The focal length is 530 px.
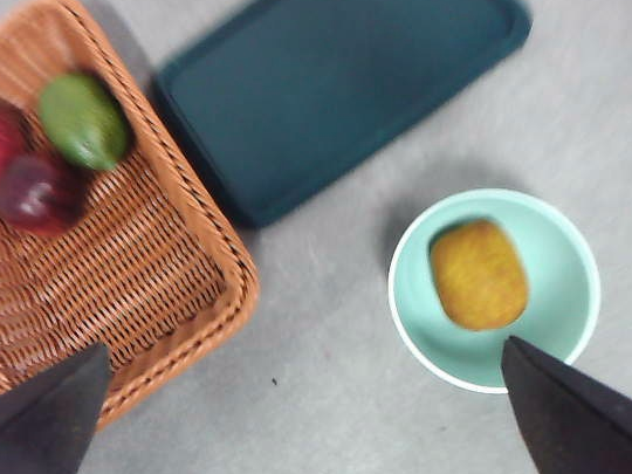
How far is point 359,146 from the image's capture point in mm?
399

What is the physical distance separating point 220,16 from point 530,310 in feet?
1.08

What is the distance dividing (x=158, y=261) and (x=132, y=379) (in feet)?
0.32

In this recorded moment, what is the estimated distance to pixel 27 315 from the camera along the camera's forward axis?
1.320 feet

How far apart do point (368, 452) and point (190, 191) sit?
0.713 feet

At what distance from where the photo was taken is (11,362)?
0.37 meters

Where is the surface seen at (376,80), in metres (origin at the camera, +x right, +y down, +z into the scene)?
(0.046, -0.120, 0.403)

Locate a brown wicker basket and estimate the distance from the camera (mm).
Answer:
(146, 284), 409 mm

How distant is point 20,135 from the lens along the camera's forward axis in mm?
421

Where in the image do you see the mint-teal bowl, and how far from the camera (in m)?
(567,253), 0.341 m

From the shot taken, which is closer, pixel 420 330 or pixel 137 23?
pixel 420 330

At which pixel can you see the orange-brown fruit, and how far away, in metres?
(478, 275), 0.335 metres

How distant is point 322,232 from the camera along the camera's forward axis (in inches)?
15.70

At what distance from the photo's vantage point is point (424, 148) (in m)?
0.40

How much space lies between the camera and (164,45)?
0.44m

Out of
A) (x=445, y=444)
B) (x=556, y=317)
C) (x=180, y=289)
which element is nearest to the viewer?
(x=556, y=317)

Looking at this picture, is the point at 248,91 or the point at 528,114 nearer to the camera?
the point at 528,114

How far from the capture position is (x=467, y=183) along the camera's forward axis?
15.24 inches

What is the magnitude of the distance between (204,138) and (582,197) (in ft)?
0.92

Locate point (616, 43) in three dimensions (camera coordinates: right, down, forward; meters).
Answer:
(0.213, -0.138, 0.380)

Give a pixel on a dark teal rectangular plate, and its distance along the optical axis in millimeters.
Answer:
(347,75), 408 millimeters
